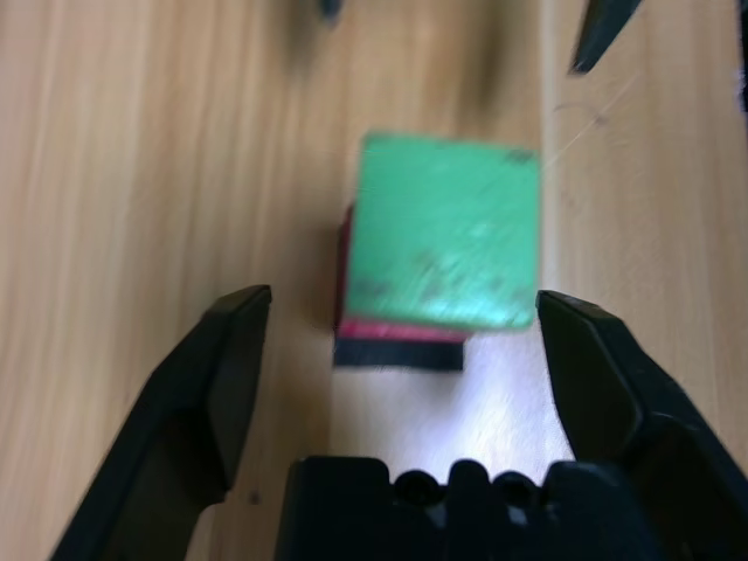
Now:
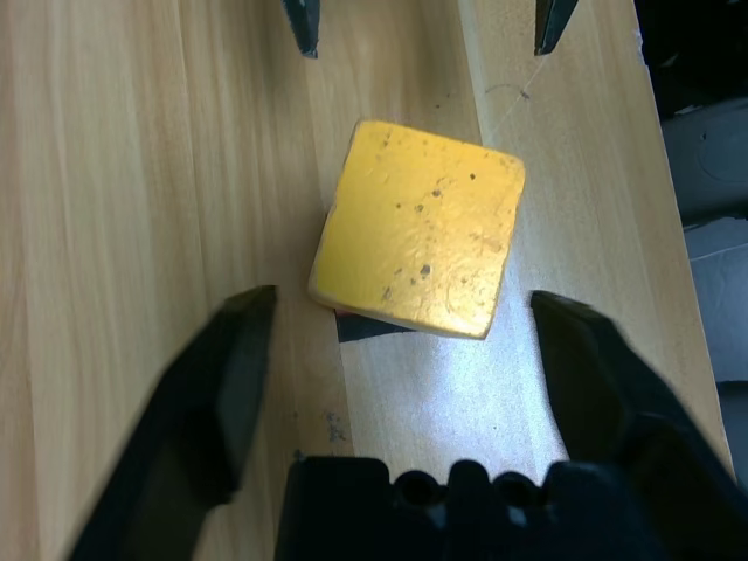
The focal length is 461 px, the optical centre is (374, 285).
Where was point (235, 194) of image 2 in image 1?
[242, 168]
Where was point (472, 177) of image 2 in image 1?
moved
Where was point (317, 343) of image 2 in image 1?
[304, 364]
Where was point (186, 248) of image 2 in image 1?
[170, 220]
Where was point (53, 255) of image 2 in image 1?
[7, 198]
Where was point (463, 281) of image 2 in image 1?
moved
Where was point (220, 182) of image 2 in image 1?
[226, 151]
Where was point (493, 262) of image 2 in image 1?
moved
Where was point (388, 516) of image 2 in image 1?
on the gripper
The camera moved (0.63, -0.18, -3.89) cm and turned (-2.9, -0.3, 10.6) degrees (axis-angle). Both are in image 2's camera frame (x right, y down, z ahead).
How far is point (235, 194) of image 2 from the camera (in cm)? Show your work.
Match in image 1: (242, 168)
Lens distortion: small
Corrected for the turn = (242, 168) rotated by (2.9, 0.3, -10.6) degrees = (221, 170)
Shift in y = 170 - 194 = -24 px
Pixels from centre = 170 - 285 = -115 px
Depth = (focal length * move down - pixels from centre * move ahead) / shift = (461 * (-0.18) - (-115) * (-3.89)) / (-24) = (-82.98 - 447.35) / (-24) = -530.33 / (-24) = 22.1 cm
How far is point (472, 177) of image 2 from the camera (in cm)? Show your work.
Match in image 1: it moved, so can't triangulate
Depth by eye ~ 9.5 cm
